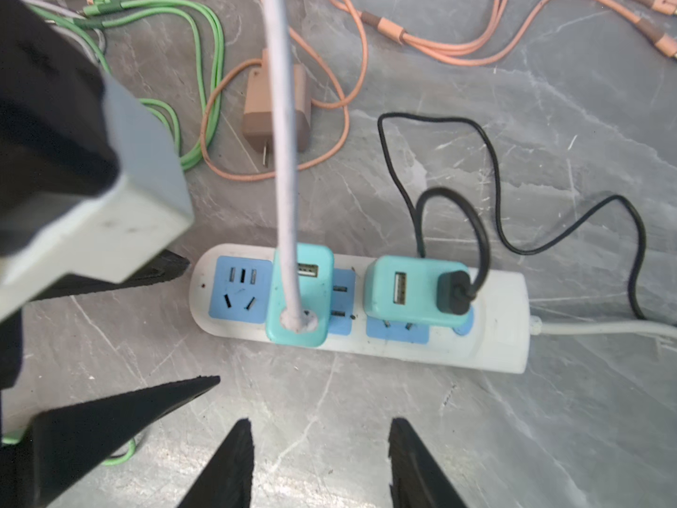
nearer jaws the teal plug @ [402, 279] vs the white power strip @ [494, 348] - the teal plug
